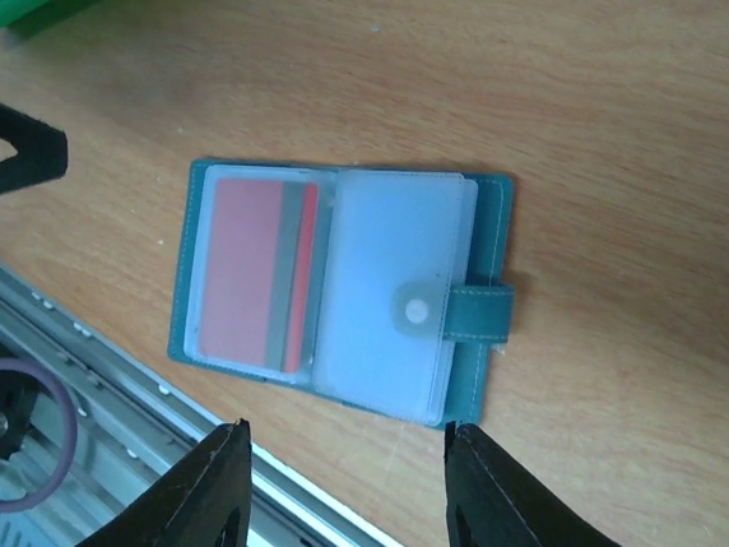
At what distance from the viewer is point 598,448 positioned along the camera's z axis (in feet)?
0.616

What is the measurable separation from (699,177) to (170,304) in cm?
24.1

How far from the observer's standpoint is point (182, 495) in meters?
0.064

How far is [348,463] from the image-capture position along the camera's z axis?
224mm

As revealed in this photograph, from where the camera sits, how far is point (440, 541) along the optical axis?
0.208 meters

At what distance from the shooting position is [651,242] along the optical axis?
0.183 meters

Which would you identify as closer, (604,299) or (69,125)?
(604,299)

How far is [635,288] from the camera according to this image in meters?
0.185

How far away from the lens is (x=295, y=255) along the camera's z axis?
0.222 metres

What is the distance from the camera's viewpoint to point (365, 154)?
0.733ft

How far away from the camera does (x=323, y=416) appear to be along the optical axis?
0.750 feet

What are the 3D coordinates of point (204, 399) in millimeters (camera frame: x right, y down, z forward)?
(-82, 65, 253)

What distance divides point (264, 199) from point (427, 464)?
0.136 meters

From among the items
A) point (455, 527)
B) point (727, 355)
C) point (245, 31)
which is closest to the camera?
point (455, 527)

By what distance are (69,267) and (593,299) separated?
0.921ft

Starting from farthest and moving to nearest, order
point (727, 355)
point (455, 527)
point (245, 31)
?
point (245, 31) > point (727, 355) > point (455, 527)

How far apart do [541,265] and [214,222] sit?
0.148m

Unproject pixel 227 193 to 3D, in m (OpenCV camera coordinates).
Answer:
(-0.065, -0.038, 0.235)

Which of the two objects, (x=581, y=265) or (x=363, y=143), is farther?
(x=363, y=143)

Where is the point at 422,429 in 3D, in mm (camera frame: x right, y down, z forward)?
(24, 65, 212)

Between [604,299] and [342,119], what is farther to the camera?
[342,119]

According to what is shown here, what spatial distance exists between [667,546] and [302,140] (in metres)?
0.216

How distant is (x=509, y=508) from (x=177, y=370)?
231mm
